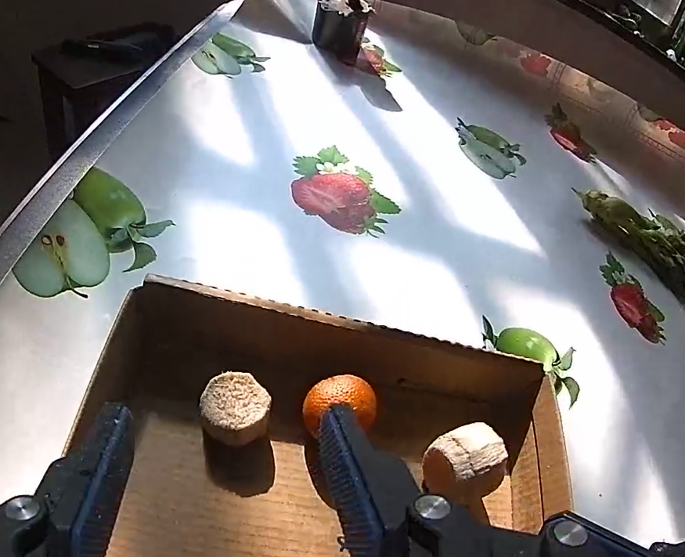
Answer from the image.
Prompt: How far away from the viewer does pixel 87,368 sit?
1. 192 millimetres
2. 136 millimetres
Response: 1

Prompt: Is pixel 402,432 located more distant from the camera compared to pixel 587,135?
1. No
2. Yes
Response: 1

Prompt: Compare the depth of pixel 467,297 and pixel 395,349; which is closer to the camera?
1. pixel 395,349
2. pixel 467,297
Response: 1

